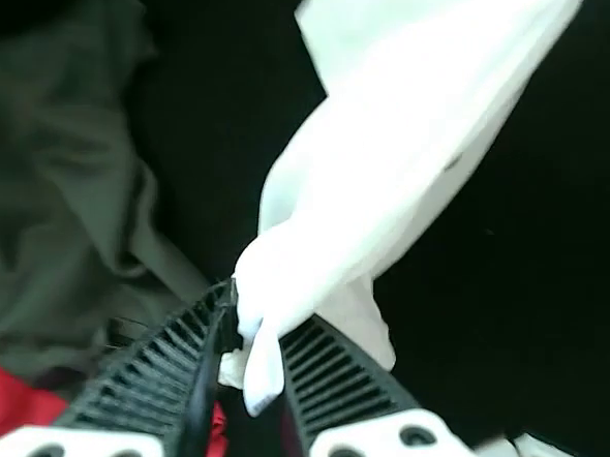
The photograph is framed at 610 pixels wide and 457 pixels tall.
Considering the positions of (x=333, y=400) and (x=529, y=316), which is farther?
(x=529, y=316)

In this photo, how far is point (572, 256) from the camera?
0.920 ft

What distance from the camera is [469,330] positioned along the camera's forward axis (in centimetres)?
30.0

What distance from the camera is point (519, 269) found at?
29.1 centimetres

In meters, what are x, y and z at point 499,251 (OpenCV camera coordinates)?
(0.122, 0.015, 0.296)

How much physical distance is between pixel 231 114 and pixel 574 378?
0.942 feet

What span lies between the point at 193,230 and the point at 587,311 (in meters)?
0.27

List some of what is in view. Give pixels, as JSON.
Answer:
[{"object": "grey-green shirt", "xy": [50, 184]}, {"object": "white shirt", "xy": [379, 184]}]

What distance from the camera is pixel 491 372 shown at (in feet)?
0.96

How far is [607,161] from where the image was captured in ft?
0.91

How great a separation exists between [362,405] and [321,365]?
0.01m

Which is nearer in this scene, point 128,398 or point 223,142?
point 128,398

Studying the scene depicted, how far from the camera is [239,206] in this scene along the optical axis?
1.142ft

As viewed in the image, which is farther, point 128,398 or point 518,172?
point 518,172

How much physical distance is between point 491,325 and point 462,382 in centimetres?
4.1

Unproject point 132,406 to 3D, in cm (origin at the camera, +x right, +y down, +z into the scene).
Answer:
(-3.1, 3.2, 8.3)

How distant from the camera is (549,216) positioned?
28.6 cm

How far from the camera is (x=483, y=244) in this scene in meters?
0.30
